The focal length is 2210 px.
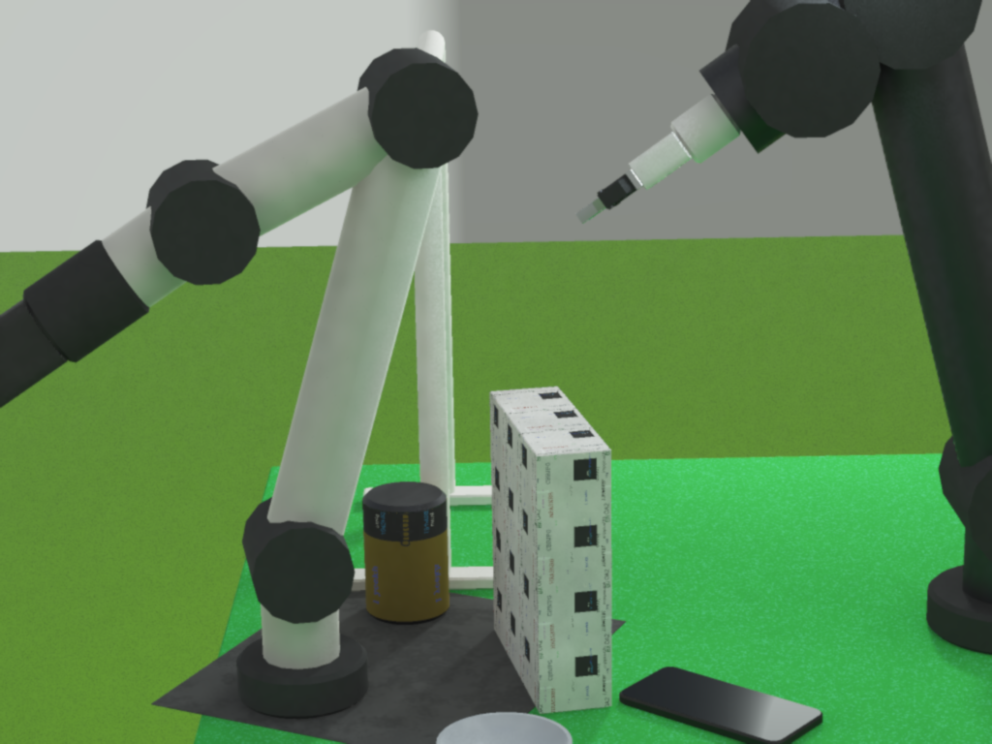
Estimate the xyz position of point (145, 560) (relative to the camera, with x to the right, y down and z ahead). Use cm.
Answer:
(-61.8, 33.3, 389.8)

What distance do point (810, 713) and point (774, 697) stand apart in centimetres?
4.0

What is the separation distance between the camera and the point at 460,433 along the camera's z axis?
4577mm

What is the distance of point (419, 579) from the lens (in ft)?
6.287

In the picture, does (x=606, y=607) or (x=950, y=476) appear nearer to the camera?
(x=606, y=607)

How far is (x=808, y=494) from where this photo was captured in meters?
2.244

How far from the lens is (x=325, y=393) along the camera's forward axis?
1704 mm

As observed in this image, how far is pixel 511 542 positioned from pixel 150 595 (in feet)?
6.657

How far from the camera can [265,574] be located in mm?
1715

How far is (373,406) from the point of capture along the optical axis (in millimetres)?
1721

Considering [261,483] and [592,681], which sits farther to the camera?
[261,483]

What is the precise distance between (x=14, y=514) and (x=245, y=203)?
263.5cm

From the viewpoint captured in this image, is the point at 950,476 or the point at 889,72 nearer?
the point at 889,72

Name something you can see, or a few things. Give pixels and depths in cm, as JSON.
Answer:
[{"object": "box", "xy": [552, 547], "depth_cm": 171.2}]

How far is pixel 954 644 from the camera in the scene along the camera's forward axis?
1867 millimetres

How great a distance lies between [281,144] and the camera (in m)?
1.657

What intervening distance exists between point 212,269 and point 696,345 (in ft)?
11.895

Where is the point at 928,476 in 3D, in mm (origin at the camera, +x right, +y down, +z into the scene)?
(449, 108, 2293)
